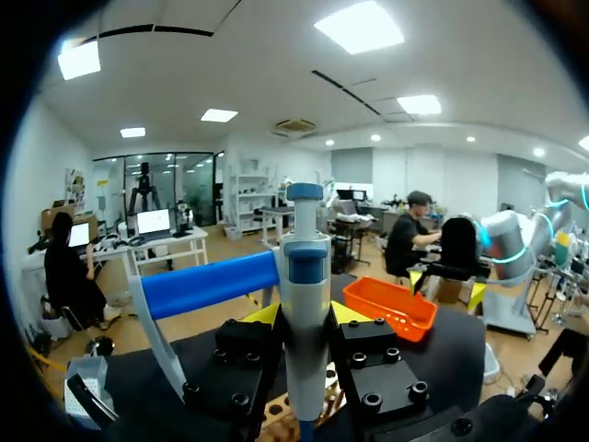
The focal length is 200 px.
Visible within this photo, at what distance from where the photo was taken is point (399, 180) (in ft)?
15.956

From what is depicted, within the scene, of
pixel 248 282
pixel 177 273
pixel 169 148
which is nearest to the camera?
pixel 177 273

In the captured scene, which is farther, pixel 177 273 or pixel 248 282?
pixel 248 282

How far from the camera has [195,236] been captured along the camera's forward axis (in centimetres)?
159.9

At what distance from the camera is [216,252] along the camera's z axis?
330.5cm

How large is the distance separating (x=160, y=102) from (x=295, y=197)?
3.560 meters

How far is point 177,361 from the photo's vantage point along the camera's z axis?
31.2 centimetres

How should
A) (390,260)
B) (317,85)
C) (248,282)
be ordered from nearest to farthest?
1. (248,282)
2. (390,260)
3. (317,85)

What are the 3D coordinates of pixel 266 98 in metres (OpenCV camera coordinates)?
(-0.587, -2.068, 2.504)

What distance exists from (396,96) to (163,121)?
418.6cm

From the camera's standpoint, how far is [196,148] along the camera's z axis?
4804 millimetres

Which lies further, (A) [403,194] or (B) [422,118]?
(A) [403,194]

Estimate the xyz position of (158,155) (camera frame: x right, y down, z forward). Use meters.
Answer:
(-4.095, -2.127, 4.079)

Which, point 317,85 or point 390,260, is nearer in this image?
point 390,260

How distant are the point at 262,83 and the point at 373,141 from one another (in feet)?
11.563

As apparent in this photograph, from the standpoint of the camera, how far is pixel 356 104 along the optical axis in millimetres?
2668

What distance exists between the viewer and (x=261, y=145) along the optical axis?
481.4 cm

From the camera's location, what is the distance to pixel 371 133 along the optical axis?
390.2cm

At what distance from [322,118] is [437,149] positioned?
3.058 meters

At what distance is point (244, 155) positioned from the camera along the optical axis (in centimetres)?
455.3

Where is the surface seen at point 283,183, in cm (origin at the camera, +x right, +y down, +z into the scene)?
(-30.5, -71.1, 290.4)

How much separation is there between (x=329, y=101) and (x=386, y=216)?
251.1 centimetres

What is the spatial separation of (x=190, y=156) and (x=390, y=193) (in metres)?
5.932
